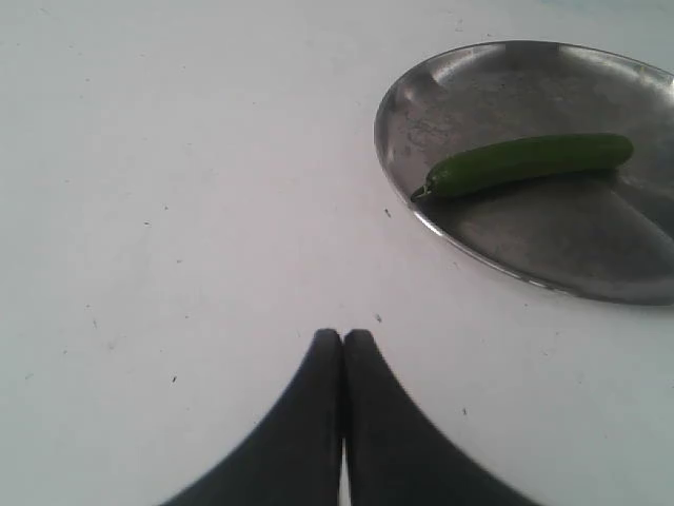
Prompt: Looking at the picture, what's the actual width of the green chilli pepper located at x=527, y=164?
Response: Roughly 22 mm

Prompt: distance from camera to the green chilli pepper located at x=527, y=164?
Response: Roughly 270 mm

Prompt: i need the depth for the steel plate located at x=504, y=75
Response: Roughly 366 mm

